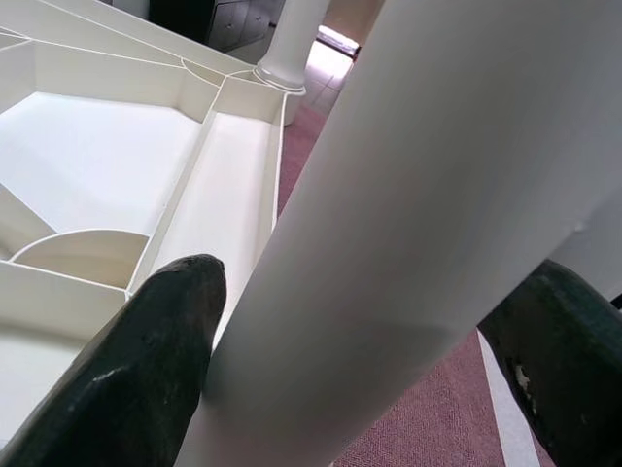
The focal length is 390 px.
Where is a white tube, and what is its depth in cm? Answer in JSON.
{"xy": [459, 218], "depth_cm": 5.4}
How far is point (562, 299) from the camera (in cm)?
6.8
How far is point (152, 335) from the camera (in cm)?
6.2
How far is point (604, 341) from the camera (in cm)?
6.1
